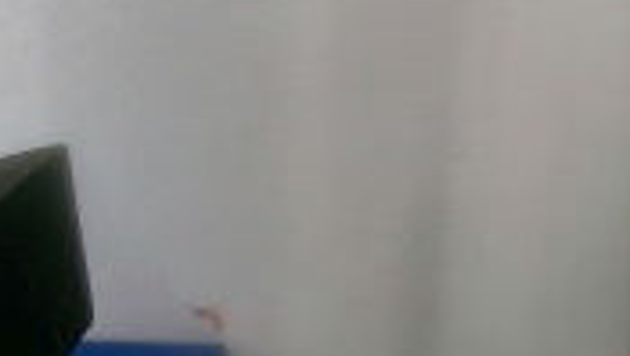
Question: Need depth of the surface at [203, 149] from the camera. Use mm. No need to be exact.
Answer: 257

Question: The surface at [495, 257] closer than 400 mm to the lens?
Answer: Yes.

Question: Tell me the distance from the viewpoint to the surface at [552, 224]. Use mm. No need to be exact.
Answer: 251

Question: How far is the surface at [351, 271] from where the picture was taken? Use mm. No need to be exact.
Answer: 263

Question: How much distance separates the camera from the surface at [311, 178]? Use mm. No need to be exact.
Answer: 256

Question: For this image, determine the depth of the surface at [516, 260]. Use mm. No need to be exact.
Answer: 256

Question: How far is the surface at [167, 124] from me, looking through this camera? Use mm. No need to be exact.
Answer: 256

